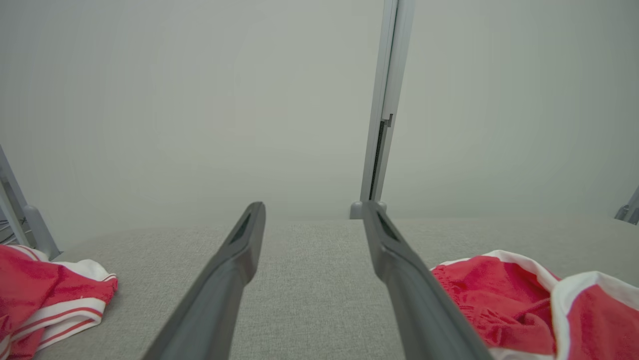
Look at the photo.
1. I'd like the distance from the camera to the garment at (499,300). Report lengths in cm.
22.7
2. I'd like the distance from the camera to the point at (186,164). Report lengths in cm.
65.8
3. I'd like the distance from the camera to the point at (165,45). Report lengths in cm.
53.6
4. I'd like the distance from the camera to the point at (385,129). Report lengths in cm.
67.5
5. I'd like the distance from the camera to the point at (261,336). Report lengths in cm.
22.1
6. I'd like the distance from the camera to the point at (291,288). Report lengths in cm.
27.5
